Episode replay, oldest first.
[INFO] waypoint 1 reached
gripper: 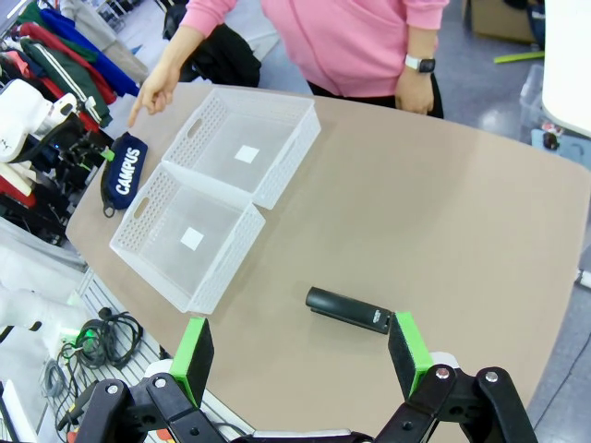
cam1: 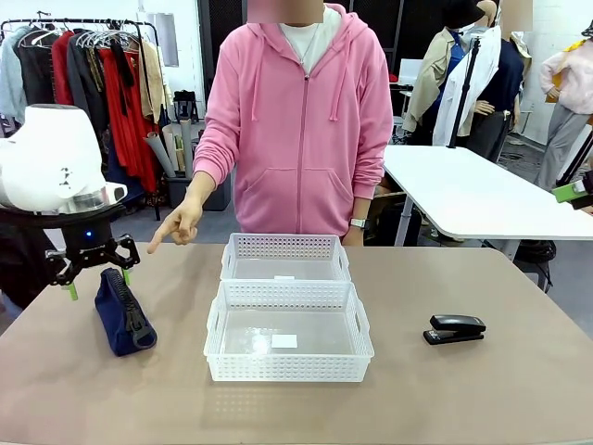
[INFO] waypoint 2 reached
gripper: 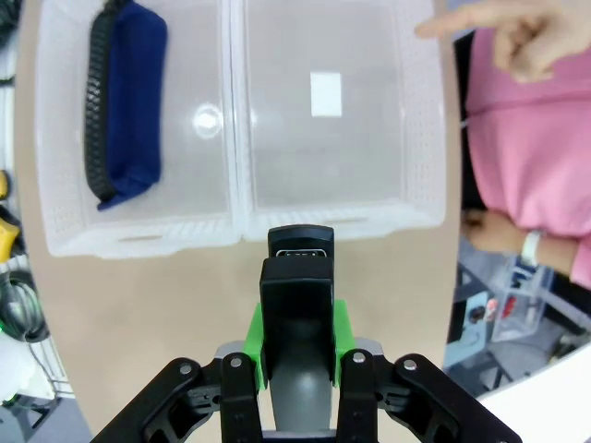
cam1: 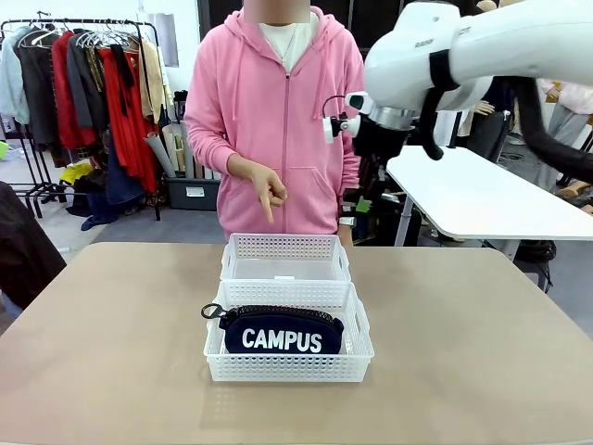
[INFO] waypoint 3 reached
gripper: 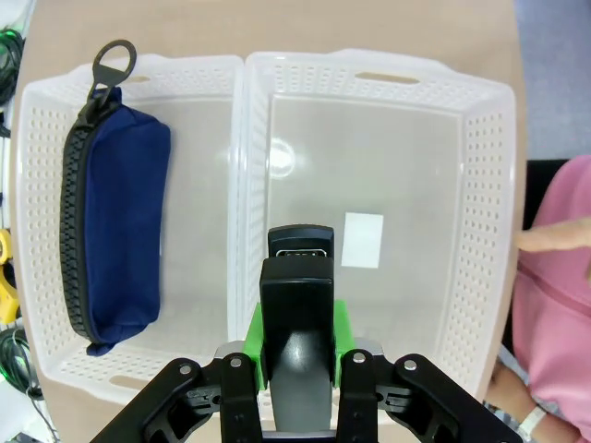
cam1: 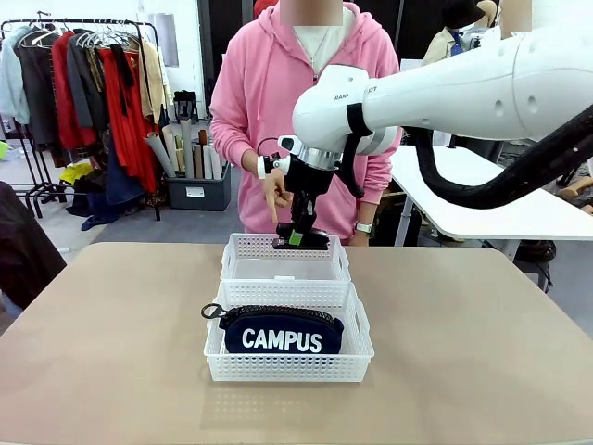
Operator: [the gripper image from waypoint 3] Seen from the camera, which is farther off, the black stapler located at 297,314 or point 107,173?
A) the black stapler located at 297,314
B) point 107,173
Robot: B) point 107,173
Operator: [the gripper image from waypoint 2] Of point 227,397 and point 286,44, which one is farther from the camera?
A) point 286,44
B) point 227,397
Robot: A) point 286,44
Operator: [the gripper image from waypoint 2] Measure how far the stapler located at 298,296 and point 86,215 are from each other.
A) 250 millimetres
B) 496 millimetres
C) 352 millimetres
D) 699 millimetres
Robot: C) 352 millimetres
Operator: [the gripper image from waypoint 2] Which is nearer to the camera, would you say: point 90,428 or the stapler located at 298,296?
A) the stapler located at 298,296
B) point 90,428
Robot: A) the stapler located at 298,296
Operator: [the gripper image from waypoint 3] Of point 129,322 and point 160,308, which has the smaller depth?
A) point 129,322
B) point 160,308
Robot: A) point 129,322
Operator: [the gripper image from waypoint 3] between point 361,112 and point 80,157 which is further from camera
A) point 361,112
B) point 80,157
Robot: A) point 361,112
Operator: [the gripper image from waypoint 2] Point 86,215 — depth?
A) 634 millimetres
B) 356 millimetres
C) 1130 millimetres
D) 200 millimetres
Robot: B) 356 millimetres
